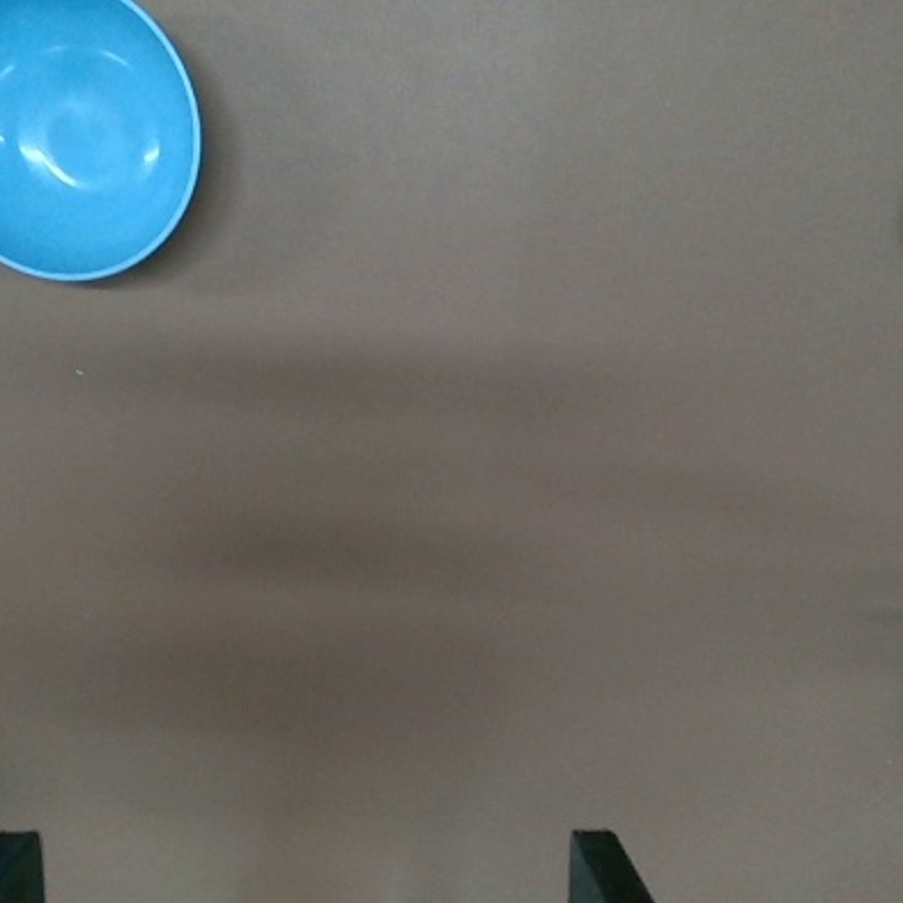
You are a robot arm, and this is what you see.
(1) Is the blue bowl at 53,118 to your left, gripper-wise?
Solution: yep
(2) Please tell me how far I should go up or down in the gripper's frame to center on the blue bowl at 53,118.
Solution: The TCP, moving up or down in the tool frame to center on the blue bowl at 53,118, needs to go 23.4 cm up.
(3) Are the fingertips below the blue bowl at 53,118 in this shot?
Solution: Yep.
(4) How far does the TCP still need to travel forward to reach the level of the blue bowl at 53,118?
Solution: In the pointing direction, the distance still to close between the jaws and the blue bowl at 53,118 is 29.9 cm.
